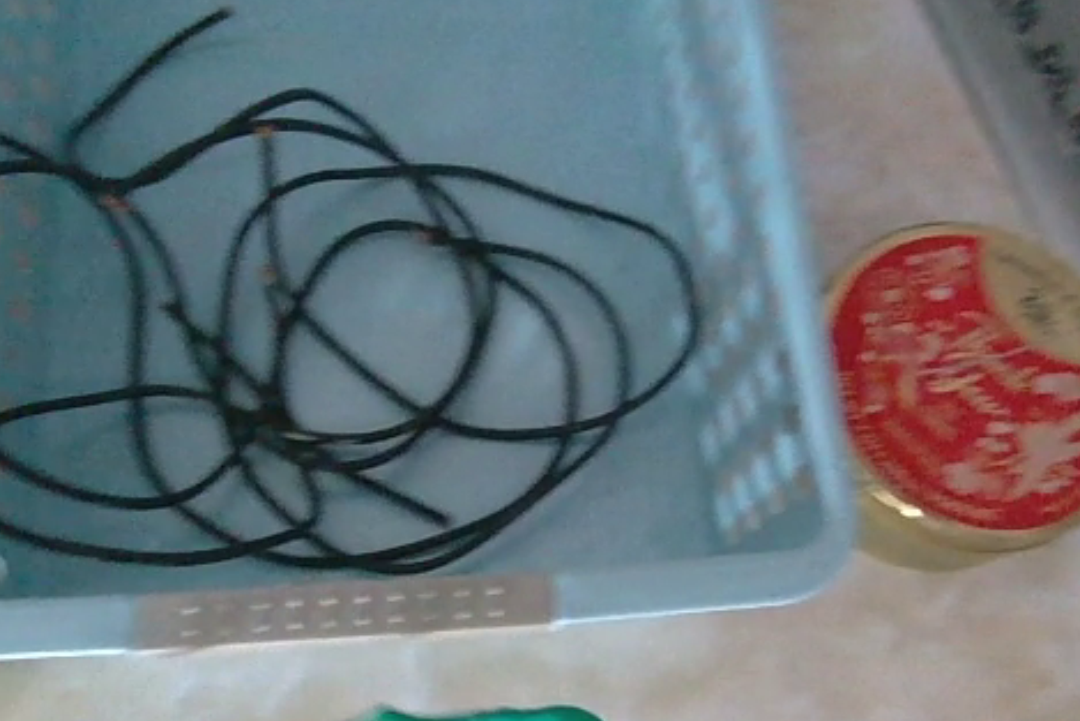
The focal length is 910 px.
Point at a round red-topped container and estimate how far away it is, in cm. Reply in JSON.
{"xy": [989, 369], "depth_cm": 25.3}
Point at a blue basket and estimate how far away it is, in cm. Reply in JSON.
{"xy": [588, 61], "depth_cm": 31.2}
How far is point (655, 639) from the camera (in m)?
0.26
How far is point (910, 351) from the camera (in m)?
0.25
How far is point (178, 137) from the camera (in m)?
0.29
